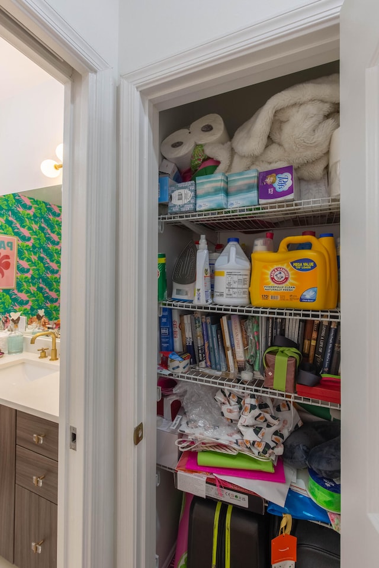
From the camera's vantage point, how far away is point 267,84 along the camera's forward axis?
4.09 feet

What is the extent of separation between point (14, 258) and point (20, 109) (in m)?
1.04

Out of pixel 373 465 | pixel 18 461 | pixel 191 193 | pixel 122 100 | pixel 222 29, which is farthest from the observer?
pixel 18 461

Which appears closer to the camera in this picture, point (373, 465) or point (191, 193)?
point (373, 465)

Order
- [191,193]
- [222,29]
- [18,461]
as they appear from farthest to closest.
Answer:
[18,461] → [191,193] → [222,29]

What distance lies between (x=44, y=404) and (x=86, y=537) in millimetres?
618

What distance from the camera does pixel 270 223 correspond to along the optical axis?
1.20 meters

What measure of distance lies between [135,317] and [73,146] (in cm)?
57

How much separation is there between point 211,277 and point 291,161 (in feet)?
1.73

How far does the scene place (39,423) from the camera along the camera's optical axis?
117 centimetres

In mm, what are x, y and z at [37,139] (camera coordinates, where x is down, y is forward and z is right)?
(-961, 1716, -1012)

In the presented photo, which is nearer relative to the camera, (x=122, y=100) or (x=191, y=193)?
(x=122, y=100)

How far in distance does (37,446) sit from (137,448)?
0.64 meters

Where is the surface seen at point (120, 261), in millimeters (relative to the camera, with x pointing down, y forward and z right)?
(-74, 863, -230)

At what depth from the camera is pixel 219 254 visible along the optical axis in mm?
1114

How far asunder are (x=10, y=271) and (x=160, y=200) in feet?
4.76

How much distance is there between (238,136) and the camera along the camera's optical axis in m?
1.03

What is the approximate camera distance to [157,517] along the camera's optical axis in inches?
44.5

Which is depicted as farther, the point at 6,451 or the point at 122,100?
the point at 6,451

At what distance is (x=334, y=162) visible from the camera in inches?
31.8

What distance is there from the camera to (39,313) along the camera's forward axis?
1.94 metres

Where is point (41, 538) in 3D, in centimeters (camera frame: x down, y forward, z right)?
(116, 117, -67)

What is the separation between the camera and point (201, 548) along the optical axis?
101cm
